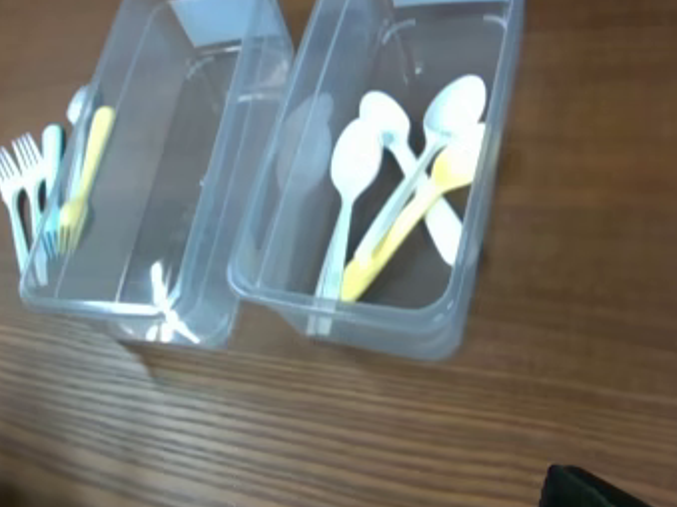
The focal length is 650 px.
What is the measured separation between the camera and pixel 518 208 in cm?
46.0

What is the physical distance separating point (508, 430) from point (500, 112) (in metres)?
0.19

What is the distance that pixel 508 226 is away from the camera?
1.494 ft

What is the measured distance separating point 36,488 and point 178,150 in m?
0.30

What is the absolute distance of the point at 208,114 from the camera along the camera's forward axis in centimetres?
57.4

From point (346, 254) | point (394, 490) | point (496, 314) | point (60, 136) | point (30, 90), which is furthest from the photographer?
point (30, 90)

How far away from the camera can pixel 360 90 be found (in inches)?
20.58

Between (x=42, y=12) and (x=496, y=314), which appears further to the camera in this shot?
(x=42, y=12)

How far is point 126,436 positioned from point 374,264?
0.709 ft

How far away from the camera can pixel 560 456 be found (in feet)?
1.26

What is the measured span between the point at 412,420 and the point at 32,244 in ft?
1.21

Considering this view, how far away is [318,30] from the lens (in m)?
0.47

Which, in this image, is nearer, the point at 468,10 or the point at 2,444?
the point at 2,444

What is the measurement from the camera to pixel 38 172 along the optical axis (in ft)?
1.97

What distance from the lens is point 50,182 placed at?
587 millimetres

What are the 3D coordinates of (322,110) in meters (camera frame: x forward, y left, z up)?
(0.480, 0.013, 0.104)

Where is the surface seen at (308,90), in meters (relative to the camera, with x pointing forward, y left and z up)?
(0.463, 0.022, 0.115)

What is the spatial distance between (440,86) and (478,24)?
64 mm

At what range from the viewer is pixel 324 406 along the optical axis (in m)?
0.43

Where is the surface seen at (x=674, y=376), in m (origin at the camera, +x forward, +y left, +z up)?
(0.391, -0.180, -0.067)

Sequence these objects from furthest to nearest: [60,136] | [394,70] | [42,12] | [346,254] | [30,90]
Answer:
[42,12] → [30,90] → [60,136] → [394,70] → [346,254]

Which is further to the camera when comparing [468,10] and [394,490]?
[468,10]

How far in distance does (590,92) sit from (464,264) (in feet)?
0.68
